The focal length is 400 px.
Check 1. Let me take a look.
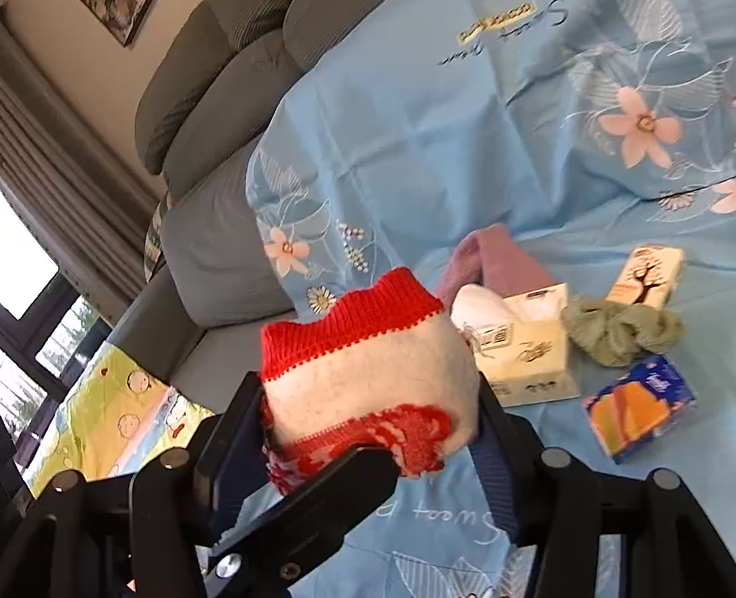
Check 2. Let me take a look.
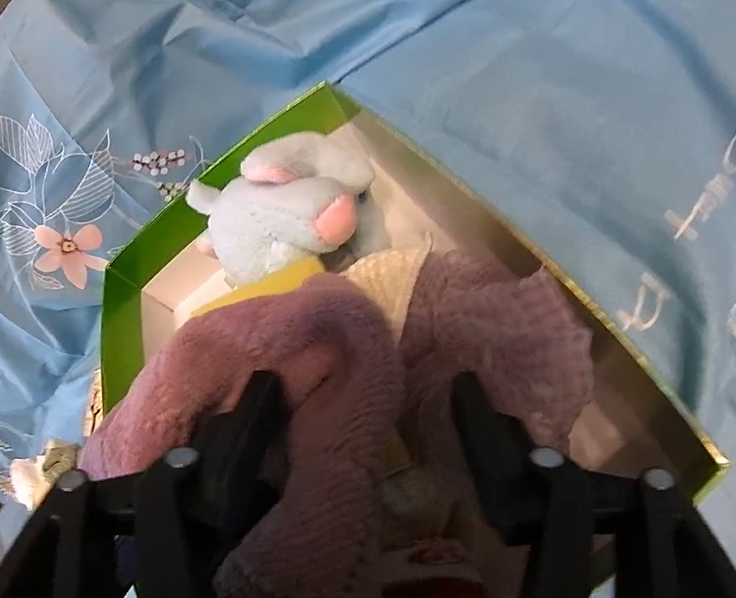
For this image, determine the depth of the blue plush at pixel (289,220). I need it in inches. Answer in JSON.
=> {"estimate_in": 6.5}
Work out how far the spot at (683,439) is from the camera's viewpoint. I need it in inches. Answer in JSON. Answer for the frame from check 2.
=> {"estimate_in": 3.1}
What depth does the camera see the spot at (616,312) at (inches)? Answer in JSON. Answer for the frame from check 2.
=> {"estimate_in": 5.6}
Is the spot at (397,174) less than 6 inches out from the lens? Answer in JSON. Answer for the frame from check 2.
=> {"estimate": false}
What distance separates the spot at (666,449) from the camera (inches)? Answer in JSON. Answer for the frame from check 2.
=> {"estimate_in": 3.7}
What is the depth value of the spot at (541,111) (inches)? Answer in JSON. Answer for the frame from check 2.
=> {"estimate_in": 7.7}
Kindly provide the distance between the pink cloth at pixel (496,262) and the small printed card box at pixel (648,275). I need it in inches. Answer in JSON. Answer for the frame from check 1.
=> {"estimate_in": 6.4}
